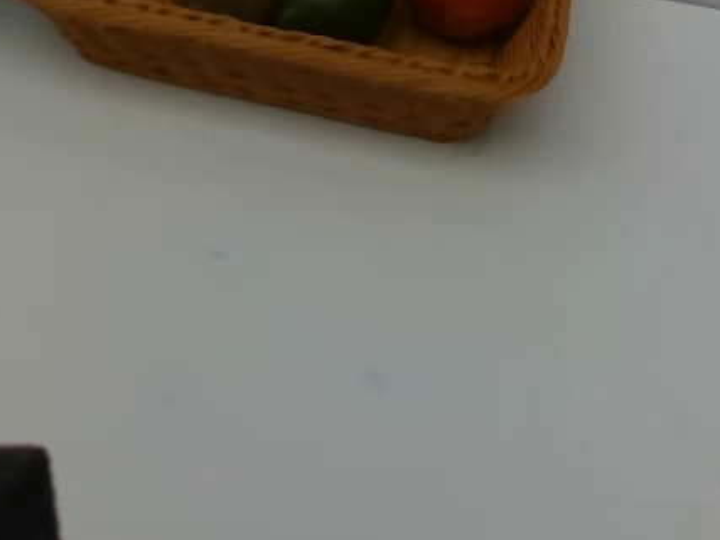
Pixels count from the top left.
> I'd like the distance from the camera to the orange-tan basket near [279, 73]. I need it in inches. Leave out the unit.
21
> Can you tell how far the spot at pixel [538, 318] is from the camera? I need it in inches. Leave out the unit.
19
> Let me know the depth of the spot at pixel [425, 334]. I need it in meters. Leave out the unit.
0.47
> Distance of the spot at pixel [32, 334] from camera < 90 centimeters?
yes
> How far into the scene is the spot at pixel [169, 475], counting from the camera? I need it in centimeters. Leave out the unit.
42
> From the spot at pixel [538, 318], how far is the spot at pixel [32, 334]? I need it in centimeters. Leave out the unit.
23
